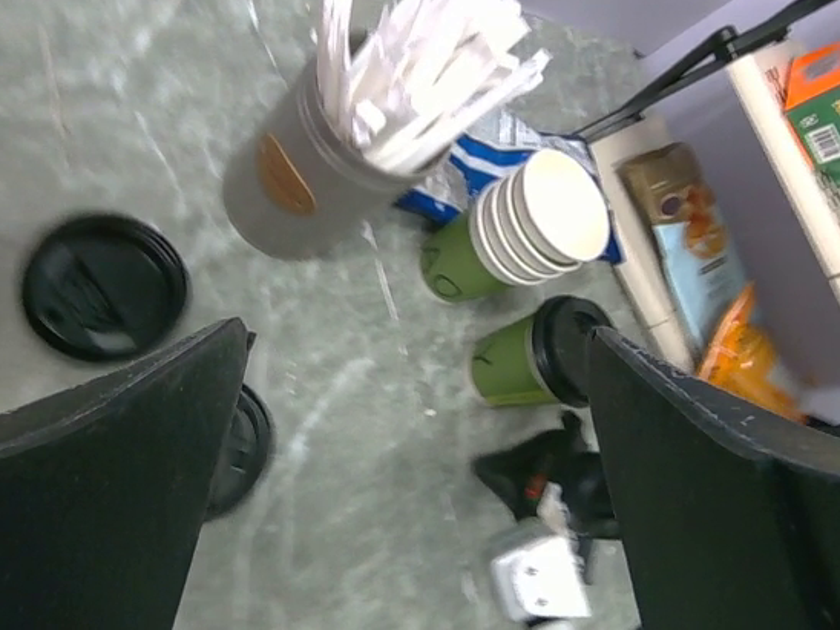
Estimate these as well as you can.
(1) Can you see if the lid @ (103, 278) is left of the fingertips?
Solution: Yes.
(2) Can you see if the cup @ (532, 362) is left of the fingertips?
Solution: No.
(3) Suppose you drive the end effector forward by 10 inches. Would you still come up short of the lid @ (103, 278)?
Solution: No.
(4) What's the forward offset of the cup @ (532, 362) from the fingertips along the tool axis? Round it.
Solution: The forward distance from the fingertips along the approach axis to the cup @ (532, 362) is 0.15 meters.
